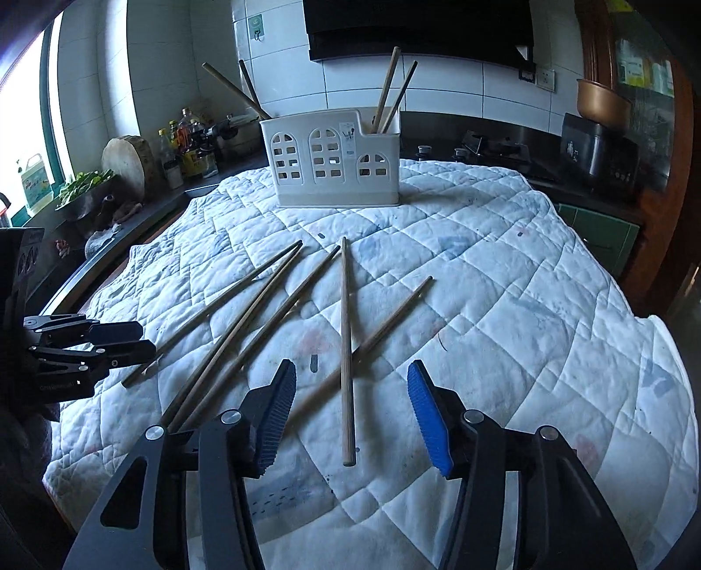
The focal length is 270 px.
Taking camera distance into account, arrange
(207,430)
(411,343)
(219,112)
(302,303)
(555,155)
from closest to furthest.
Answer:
(207,430) → (411,343) → (302,303) → (555,155) → (219,112)

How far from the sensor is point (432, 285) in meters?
0.234

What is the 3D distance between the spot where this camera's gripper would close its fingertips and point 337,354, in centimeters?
5.8

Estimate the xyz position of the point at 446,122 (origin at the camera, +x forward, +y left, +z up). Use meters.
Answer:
(0.878, -0.396, 0.715)

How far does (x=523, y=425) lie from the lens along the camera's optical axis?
0.129 meters

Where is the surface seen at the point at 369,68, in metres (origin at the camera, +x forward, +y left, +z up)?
(0.793, -0.082, 0.932)

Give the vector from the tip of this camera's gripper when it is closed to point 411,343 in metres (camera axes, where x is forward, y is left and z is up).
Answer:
(0.061, -0.044, 0.004)

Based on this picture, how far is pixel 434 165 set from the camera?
51.6 centimetres

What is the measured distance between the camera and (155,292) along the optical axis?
268mm

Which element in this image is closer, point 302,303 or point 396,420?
point 396,420

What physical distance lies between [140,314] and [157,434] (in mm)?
258

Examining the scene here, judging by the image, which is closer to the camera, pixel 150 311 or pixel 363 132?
pixel 150 311

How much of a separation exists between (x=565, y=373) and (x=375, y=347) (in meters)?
0.150

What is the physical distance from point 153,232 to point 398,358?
80.4cm

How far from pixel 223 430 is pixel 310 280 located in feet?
0.625

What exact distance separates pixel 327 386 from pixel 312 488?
2.63 inches

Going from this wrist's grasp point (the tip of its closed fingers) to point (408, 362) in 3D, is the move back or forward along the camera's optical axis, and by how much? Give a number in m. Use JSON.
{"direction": "forward", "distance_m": 0.049}

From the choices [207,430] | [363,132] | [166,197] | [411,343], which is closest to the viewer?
[207,430]

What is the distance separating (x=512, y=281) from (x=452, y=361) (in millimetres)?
120

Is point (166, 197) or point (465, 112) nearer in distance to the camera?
point (166, 197)

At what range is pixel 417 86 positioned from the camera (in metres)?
0.816

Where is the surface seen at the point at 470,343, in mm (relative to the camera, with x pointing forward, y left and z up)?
(183, -89, -33)

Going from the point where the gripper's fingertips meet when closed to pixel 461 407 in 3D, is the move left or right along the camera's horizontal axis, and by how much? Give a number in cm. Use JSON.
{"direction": "right", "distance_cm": 3.7}

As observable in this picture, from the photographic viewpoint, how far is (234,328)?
21.0 cm

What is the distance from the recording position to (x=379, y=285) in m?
0.240

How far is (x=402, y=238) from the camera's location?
29.8 centimetres

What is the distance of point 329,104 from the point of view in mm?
934
